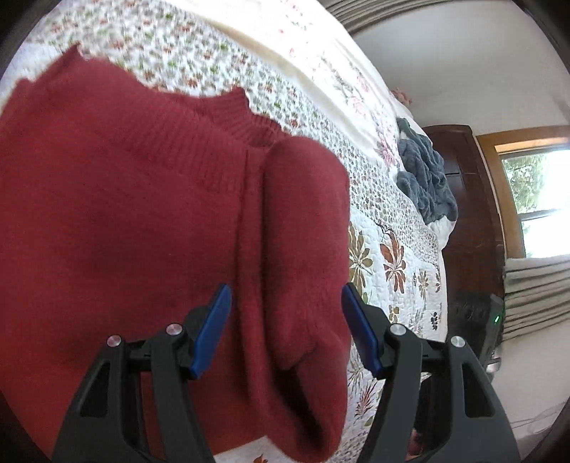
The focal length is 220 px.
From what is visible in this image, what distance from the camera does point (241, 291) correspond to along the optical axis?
0.150m

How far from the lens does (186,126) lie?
0.499 ft

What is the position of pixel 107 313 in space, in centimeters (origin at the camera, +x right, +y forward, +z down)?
(-9.9, 8.5, 4.4)

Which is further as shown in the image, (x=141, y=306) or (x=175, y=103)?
(x=175, y=103)

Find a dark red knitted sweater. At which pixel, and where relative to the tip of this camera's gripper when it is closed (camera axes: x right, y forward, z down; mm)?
(125,221), offset (-94, -27, -43)

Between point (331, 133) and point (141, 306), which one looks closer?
point (141, 306)

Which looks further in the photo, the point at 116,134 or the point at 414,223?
the point at 414,223

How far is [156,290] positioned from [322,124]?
372 mm

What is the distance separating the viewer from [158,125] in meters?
0.132

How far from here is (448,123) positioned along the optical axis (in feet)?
4.293

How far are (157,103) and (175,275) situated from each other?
5.40 inches

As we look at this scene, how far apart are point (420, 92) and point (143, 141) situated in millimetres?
2144

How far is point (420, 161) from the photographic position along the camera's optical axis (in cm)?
79.3

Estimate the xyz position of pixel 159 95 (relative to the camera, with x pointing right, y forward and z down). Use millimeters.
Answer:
(-106, 133, -116)

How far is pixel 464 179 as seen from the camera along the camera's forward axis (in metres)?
1.138

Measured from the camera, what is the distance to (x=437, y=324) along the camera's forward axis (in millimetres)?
780

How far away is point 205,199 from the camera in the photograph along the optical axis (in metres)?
0.151

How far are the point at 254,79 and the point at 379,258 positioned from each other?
401 millimetres
